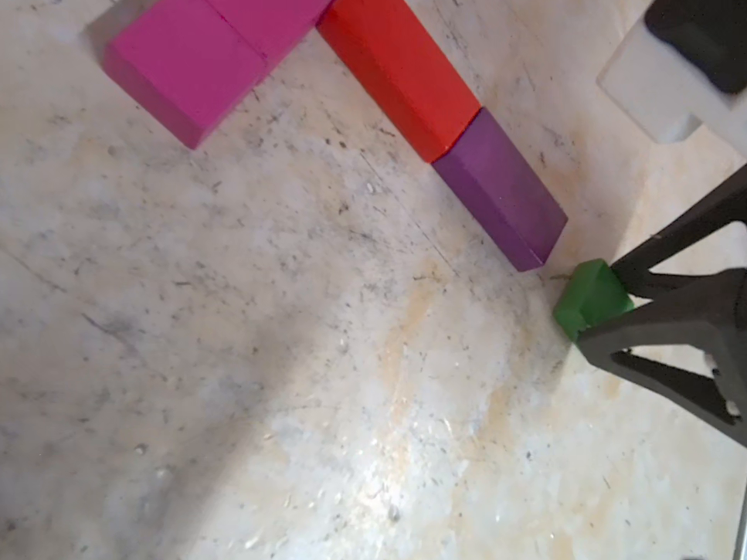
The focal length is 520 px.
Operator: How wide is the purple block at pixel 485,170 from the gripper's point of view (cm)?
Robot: 3.1 cm.
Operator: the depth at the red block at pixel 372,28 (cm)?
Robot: 18.0 cm.
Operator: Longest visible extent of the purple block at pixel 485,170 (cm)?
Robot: 5.8 cm.
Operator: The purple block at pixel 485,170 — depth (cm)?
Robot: 20.1 cm.
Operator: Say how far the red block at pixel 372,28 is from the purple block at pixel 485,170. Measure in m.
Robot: 0.063 m.
